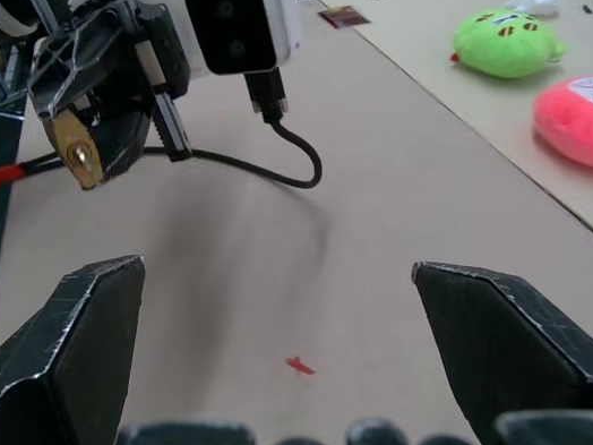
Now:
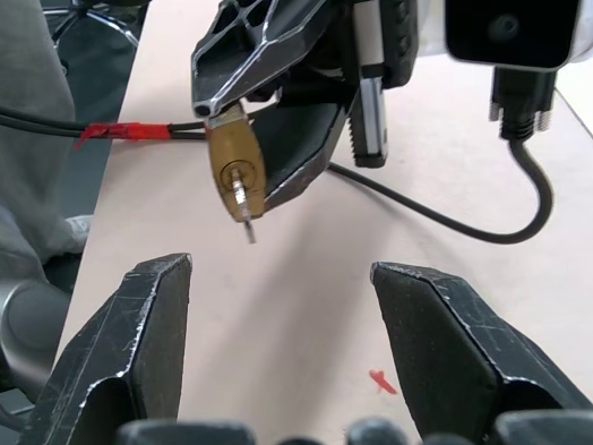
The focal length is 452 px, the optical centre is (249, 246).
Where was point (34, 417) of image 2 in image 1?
on the gripper
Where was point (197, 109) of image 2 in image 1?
moved
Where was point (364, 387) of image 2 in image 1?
[283, 375]
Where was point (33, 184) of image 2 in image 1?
out of view
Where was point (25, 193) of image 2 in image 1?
out of view
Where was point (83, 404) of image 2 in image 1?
on the gripper
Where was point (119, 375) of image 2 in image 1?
on the gripper
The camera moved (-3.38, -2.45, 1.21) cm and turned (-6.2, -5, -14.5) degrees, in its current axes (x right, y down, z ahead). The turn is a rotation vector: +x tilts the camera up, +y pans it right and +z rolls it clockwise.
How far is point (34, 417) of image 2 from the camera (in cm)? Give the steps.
Same point in image 1: it moves with the camera, so can't triangulate
Depth by eye ≈ 6.0 cm
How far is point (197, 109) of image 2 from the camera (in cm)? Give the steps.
Same point in image 1: it moved, so can't triangulate
Depth by eye ≈ 9.5 cm
